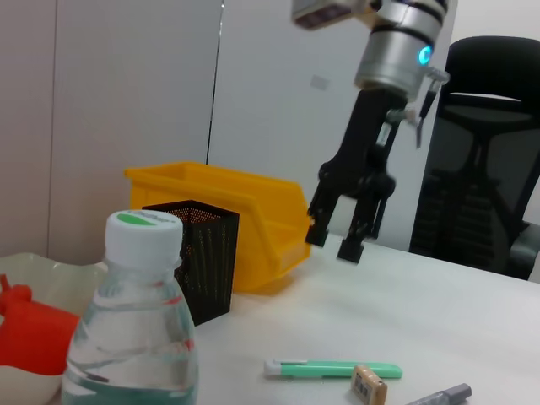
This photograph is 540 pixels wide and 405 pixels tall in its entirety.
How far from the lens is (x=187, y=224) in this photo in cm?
47.3

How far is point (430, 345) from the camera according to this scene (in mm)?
534

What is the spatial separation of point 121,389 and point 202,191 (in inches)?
15.17

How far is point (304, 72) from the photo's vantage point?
0.913 metres

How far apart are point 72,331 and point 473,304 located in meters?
0.504

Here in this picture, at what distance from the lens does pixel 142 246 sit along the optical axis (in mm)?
208

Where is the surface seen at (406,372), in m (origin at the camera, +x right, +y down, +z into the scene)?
(0.130, 0.155, 0.476)

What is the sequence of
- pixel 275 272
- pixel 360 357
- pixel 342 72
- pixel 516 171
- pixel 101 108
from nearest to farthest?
pixel 360 357, pixel 275 272, pixel 101 108, pixel 342 72, pixel 516 171

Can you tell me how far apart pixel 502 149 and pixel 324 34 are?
1000 mm

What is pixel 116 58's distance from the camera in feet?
2.272

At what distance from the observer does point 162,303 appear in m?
0.223

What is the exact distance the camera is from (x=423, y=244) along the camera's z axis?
68.23 inches

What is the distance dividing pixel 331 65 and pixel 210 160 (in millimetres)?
292

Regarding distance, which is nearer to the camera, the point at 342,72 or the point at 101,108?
the point at 101,108

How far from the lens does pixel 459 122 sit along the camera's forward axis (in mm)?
1717

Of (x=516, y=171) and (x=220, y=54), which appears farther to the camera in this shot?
(x=516, y=171)

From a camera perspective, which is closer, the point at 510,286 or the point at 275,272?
the point at 275,272

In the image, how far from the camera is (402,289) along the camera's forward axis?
0.683 metres

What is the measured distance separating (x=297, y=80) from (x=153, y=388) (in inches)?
30.32

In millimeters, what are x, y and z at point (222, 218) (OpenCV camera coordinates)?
(-41, 14, 503)

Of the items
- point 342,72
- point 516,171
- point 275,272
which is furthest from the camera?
point 516,171

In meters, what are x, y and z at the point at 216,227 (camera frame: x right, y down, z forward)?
(-0.046, 0.022, 0.498)

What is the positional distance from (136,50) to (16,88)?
0.711 ft
